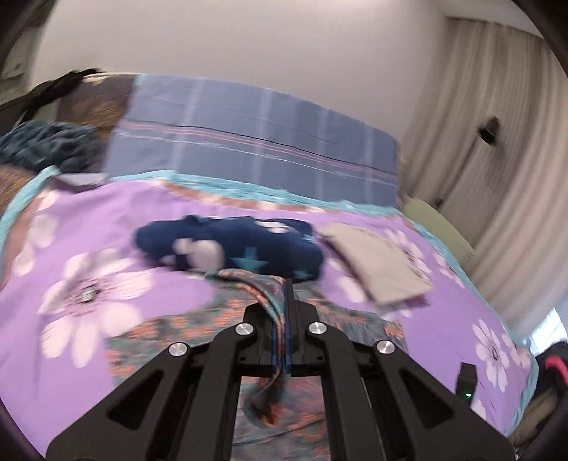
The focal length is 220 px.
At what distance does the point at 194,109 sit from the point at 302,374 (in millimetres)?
925

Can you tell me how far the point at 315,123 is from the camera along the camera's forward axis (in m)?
0.958

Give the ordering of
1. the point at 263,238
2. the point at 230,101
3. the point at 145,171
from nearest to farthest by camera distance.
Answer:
the point at 263,238 → the point at 145,171 → the point at 230,101

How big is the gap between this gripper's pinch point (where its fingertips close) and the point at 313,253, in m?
0.271

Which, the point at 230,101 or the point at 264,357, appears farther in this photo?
the point at 230,101

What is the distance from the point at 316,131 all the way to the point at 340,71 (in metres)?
0.481

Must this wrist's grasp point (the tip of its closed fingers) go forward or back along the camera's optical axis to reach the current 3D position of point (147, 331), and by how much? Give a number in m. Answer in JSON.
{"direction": "forward", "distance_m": 0.096}

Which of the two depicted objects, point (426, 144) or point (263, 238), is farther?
point (426, 144)

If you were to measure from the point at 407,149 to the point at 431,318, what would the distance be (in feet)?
4.644

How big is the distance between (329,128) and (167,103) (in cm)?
76.7

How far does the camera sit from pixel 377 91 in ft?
3.611

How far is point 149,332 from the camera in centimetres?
22.7

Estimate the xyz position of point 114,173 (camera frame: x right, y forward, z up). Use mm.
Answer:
(-561, 556, 192)

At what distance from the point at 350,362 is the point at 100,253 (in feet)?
1.501

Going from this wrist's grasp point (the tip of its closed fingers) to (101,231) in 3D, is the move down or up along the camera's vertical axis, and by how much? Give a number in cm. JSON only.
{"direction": "up", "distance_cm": 3.2}

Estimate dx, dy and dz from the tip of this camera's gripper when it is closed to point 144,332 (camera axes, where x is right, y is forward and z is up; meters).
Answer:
(-0.181, 0.093, -0.100)

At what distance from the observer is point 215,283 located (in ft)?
1.189

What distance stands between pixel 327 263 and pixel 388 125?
128.5 cm

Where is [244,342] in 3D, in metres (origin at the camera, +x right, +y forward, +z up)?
(-0.014, 0.074, -0.042)

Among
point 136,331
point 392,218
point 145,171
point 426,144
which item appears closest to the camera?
point 136,331

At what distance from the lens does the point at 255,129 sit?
83.3 centimetres

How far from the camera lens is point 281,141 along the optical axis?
88.7 cm

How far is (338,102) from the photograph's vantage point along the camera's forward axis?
1090 mm

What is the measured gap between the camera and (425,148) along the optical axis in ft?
4.074

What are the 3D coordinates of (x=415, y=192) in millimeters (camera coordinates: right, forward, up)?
(965, 1345, 273)

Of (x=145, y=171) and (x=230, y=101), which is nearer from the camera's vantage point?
(x=145, y=171)

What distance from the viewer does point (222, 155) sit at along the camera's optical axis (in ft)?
2.521
